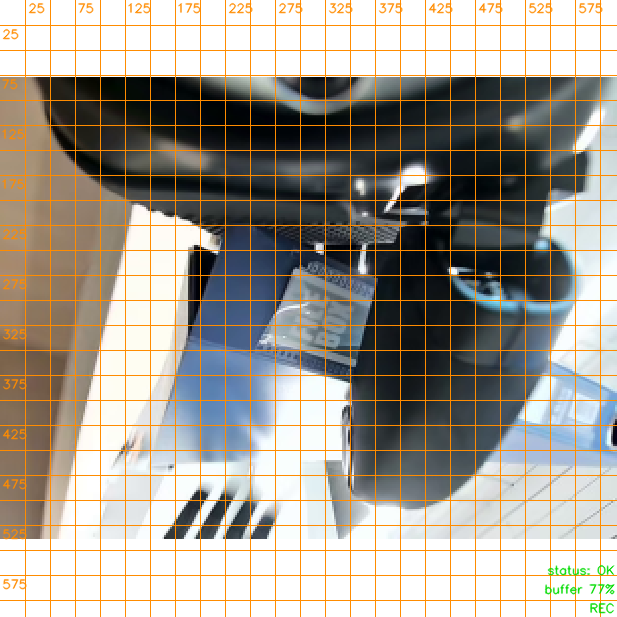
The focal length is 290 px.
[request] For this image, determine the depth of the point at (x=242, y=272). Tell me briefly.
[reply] Maybe 7.8 centimetres.
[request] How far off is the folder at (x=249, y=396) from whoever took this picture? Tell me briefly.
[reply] Maybe 9.0 centimetres.
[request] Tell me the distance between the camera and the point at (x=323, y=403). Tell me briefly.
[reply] Somewhere near 9.6 centimetres.
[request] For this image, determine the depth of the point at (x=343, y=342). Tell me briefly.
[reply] 9.0 centimetres.
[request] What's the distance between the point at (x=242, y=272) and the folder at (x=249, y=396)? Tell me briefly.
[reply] Just about 3.9 centimetres.
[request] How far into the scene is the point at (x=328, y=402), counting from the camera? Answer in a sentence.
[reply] I'd estimate 9.6 centimetres.
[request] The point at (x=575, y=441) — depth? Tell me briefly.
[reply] Depth: 15.1 centimetres.
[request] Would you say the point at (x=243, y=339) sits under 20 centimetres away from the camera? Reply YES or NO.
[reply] YES
